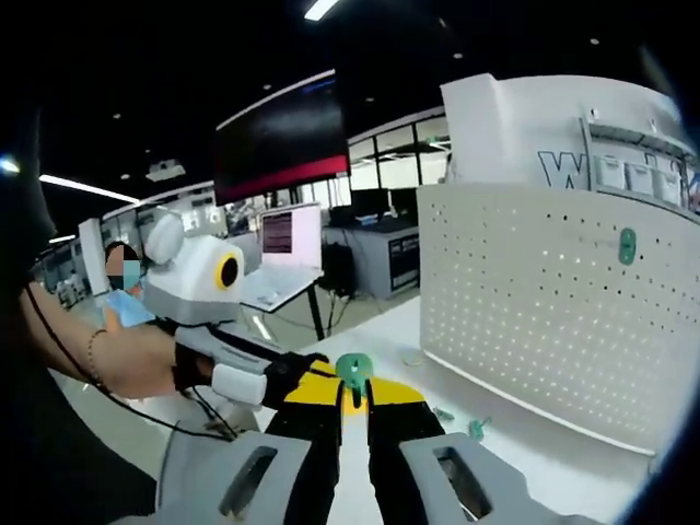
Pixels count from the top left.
how far away is the perforated plate at (x=536, y=295) from the camera in this shot
(Unit: centimetres) Just the number.
Answer:
26.1
At what distance from the camera does the spot at (x=392, y=348) appear (centimetres)? Just the number.
Answer:
54.5
What's the z-distance of the spot at (x=345, y=136) from the camera (centimetres)? Just the number.
Answer:
54.3
Who's farther from the camera here, the spot at (x=510, y=234) or the spot at (x=341, y=304)?
Answer:
spot at (x=341, y=304)
what is distance between the spot at (x=345, y=136) and the perforated plate at (x=536, y=295)
(Unit: centimetres) Just the number.
Answer:
56.7
Please report how much more distance separates the camera from the spot at (x=321, y=187) than from the spot at (x=359, y=206). (Unit: centimetres) Just the number.
Answer:
317.3
